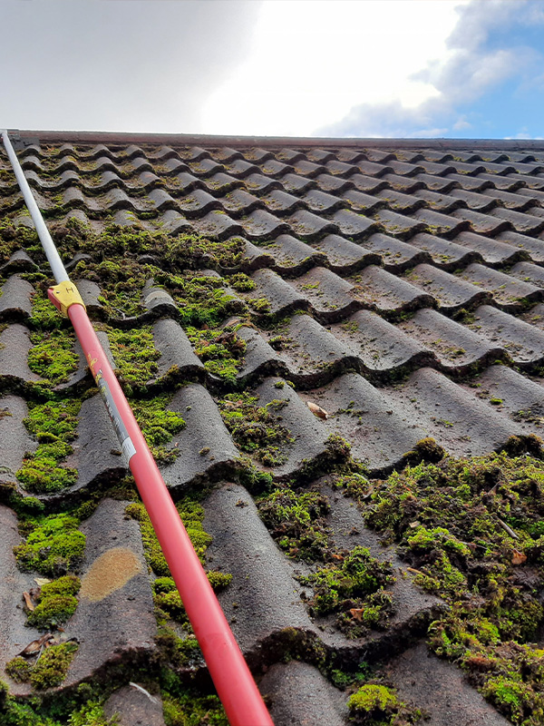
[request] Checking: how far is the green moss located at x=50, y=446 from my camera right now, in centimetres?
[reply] It's about 111.6 cm away.
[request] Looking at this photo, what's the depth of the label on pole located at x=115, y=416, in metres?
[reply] Approximately 1.074 m.
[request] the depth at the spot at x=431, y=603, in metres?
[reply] 0.906 m from the camera.
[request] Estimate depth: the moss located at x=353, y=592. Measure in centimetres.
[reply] Its depth is about 94.2 cm.
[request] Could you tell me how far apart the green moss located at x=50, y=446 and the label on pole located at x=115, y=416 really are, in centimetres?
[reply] ~11.5 cm
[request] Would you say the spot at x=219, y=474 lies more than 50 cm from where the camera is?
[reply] Yes
